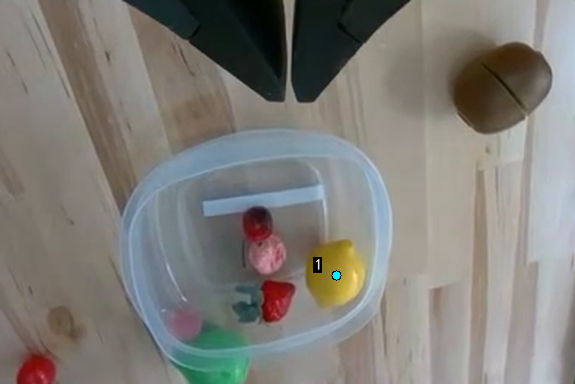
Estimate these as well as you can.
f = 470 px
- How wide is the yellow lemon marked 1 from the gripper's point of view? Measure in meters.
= 0.045
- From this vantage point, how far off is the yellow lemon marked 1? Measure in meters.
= 0.342
